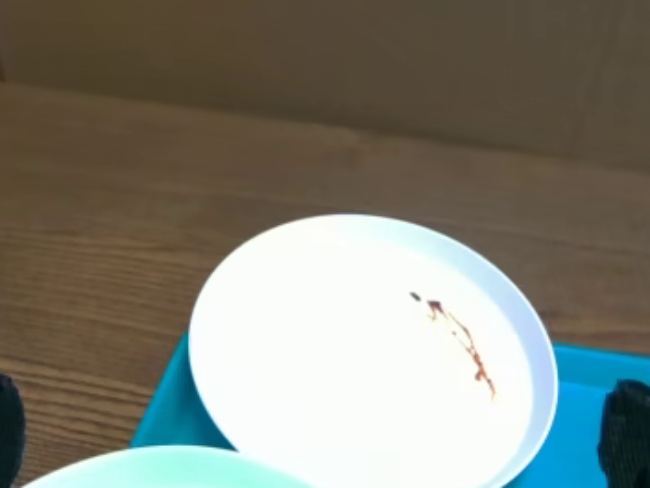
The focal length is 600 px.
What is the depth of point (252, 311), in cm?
33.2
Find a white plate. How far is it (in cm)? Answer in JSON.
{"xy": [353, 394], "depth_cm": 30.7}
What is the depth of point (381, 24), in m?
0.573
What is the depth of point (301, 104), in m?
0.635
